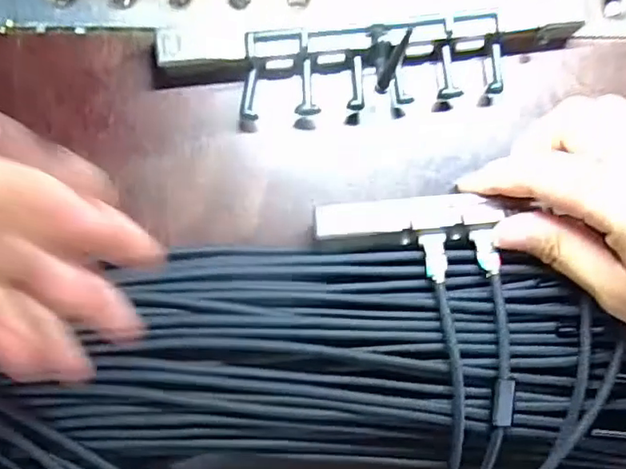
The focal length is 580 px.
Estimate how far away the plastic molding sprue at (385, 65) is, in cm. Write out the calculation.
Opposite edges: (244, 80), (502, 58)
Real size ~ 11.2 cm
Size in the image = sqrt((502 - 244)**2 + (80 - 58)**2) = 259 px
Depth = focal length * real size / size in the image = 580 * 11.2 / 259 = 25.1 cm
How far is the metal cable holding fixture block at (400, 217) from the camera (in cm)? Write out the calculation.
Opposite edges: (313, 229), (511, 212)
Real size ~ 8.5 cm
Size in the image = sqrt((511 - 313)**2 + (229 - 212)**2) = 199 px
Depth = focal length * real size / size in the image = 580 * 8.5 / 199 = 24.8 cm
